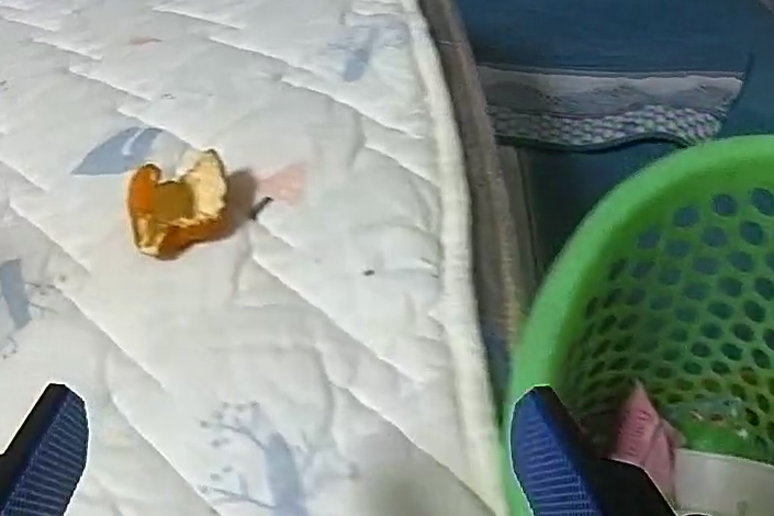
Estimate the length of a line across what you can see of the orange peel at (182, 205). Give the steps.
Actual size ~ 4.5 cm
Opposite edges: (125, 218), (229, 195)
Apparent size = sqrt((229 - 125)**2 + (218 - 195)**2) = 107 px
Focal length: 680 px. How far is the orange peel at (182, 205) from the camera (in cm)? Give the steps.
Distance from the camera = focal length * actual size / apparent size = 680 * 4.5 / 107 = 28.6 cm
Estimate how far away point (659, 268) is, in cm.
27.8
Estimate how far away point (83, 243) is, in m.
0.304
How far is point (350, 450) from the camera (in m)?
0.210
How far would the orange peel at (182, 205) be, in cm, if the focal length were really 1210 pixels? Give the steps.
Distance from the camera = focal length * actual size / apparent size = 1210 * 4.5 / 107 = 50.9 cm
